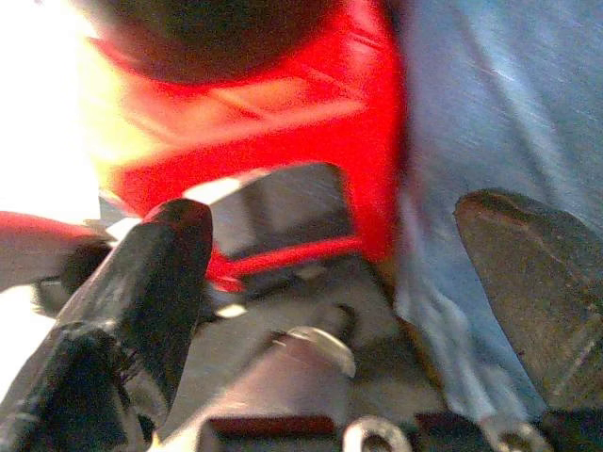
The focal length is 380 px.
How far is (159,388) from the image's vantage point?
0.211 ft

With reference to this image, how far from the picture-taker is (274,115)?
0.304 m

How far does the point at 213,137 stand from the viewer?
0.992 ft

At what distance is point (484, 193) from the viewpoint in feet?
0.300

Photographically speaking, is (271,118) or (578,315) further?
(271,118)

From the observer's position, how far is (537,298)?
2.82 inches

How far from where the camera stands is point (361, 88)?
0.299 m

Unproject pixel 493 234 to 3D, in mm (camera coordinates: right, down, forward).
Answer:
(43, 3, 85)

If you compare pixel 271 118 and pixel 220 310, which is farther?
pixel 220 310

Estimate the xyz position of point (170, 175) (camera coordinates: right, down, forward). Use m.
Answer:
(-0.113, -0.038, 0.326)

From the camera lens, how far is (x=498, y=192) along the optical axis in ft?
0.289

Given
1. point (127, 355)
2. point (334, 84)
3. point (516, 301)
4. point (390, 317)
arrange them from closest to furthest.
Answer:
1. point (127, 355)
2. point (516, 301)
3. point (334, 84)
4. point (390, 317)

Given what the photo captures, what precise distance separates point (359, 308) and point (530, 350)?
60.0 centimetres

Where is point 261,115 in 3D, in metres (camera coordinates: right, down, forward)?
(-0.032, -0.084, 0.305)

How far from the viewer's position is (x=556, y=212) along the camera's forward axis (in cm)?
7.6

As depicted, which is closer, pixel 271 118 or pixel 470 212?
pixel 470 212

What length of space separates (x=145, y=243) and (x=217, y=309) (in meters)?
0.660

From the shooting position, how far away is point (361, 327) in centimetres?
64.8

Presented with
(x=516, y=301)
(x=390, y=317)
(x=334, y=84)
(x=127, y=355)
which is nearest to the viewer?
(x=127, y=355)

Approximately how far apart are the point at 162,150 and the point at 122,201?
0.073m

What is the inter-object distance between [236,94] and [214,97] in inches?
0.70

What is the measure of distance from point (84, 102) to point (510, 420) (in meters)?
0.358

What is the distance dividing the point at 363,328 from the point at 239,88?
0.472 m
